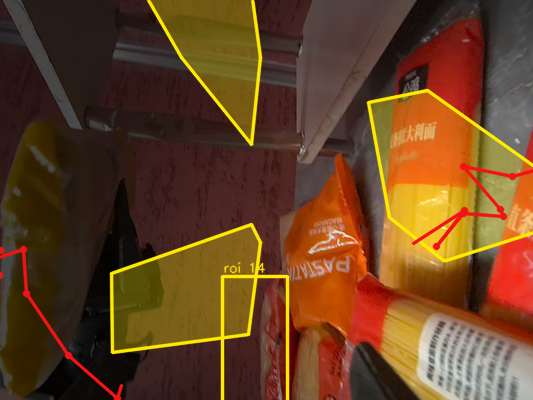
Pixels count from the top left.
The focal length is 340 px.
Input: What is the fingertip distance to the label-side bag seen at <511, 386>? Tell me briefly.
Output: approx 0.124 m
